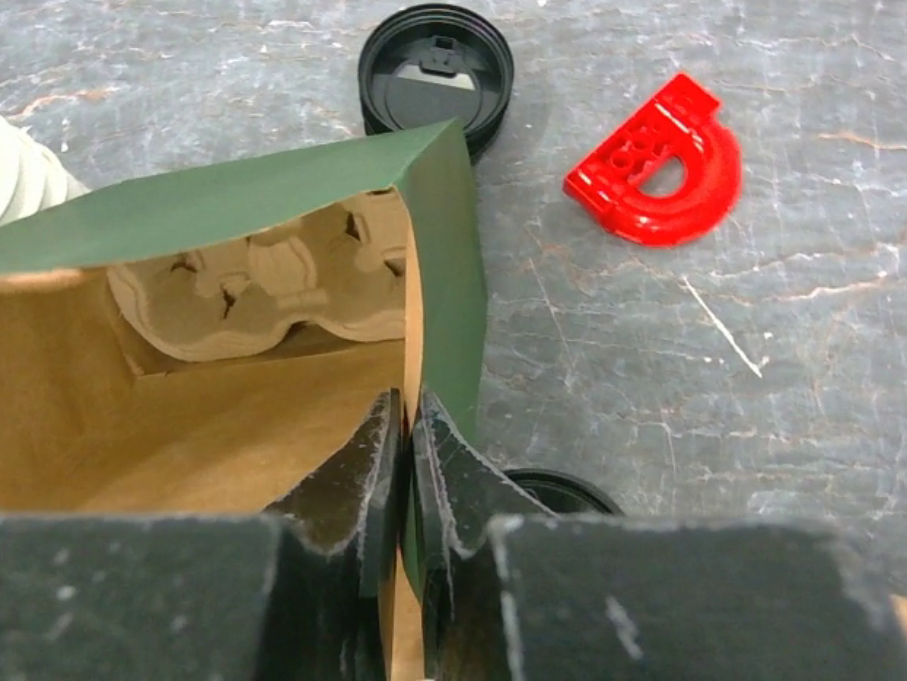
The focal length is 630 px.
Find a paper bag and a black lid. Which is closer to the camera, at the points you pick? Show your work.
Paper bag: pixel (13, 388), depth: about 25.1 cm
Black lid: pixel (435, 57), depth: about 38.5 cm
Comparison: 25.1 < 38.5
Closer: paper bag
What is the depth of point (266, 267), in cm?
32.6
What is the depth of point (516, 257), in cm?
39.0
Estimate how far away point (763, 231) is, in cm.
36.1
